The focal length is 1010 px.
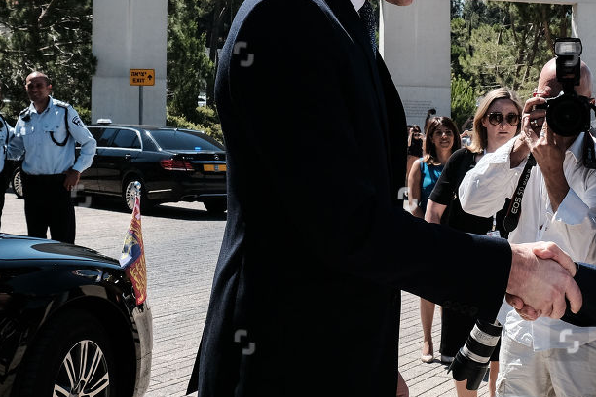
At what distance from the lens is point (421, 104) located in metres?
27.5

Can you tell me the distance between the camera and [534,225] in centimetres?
490

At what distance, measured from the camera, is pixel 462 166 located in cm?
676

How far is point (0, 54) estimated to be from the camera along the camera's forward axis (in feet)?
101

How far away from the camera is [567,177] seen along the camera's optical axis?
4.62 metres

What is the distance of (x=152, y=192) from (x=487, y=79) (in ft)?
75.1

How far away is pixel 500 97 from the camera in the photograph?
6742mm

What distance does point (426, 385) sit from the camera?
7.50m

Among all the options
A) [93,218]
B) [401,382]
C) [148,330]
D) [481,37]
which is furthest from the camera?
[481,37]

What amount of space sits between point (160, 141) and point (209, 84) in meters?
26.4

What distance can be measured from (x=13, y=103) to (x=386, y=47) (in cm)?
1150

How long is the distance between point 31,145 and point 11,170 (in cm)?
95

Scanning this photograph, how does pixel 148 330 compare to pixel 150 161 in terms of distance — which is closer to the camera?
pixel 148 330

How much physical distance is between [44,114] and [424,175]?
438 centimetres

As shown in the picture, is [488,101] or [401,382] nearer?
[401,382]

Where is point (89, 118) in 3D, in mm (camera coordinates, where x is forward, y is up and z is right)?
(28002, 2162, -5554)

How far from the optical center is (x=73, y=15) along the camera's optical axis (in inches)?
1358

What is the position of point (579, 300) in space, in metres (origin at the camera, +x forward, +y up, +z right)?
(2.46, -0.25, 0.70)

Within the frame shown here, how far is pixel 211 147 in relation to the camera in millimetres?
20190

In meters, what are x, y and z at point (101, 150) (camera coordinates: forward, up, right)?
(20.57, 0.95, -3.84)

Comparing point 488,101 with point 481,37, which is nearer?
point 488,101

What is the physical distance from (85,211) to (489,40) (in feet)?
78.9

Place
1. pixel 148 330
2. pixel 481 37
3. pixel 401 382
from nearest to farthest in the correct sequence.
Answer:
1. pixel 401 382
2. pixel 148 330
3. pixel 481 37
